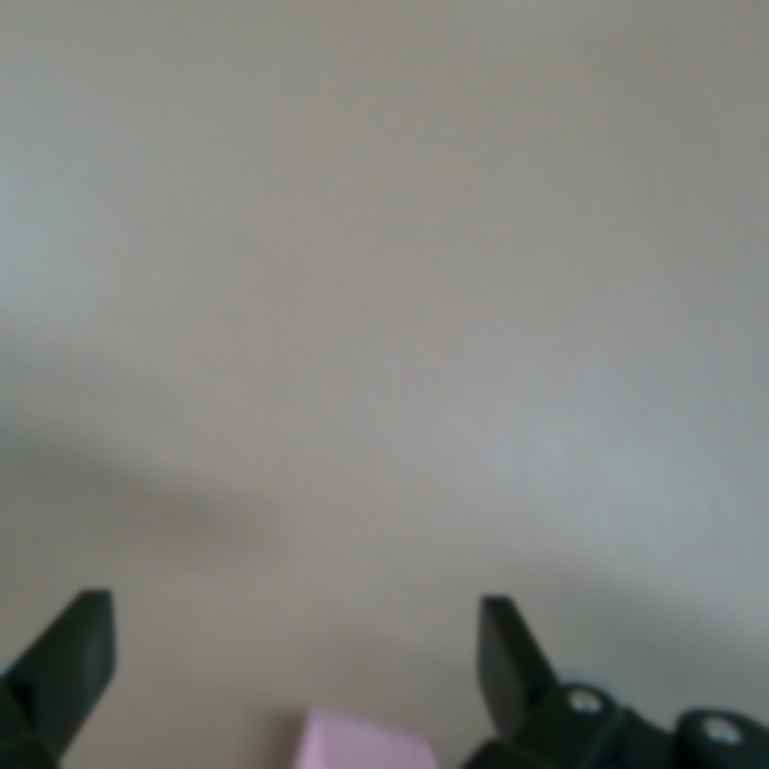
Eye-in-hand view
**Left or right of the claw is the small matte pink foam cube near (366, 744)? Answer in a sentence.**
The small matte pink foam cube near (366, 744) lies to the gripper's right.

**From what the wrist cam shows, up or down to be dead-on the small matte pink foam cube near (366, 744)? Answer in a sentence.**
Judging by the wrist camera, the tool tip reaches alignment with the small matte pink foam cube near (366, 744) by moving down.

